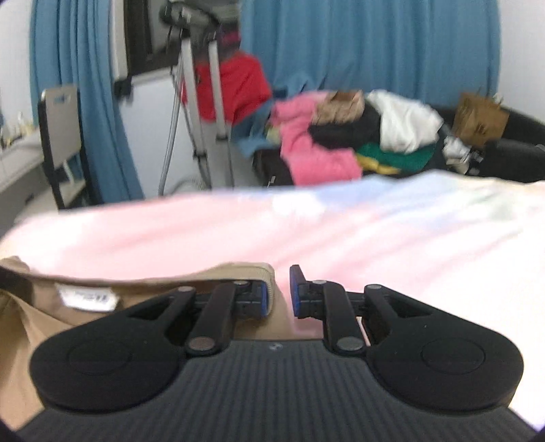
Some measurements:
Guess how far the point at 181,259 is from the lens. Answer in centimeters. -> 21.6 cm
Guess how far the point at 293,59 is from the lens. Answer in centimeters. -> 108.1 cm
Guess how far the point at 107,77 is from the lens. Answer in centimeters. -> 102.5 cm
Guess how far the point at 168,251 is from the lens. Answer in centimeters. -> 22.4 cm
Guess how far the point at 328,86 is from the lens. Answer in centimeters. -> 117.5 cm
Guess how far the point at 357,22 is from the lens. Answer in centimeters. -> 98.9 cm
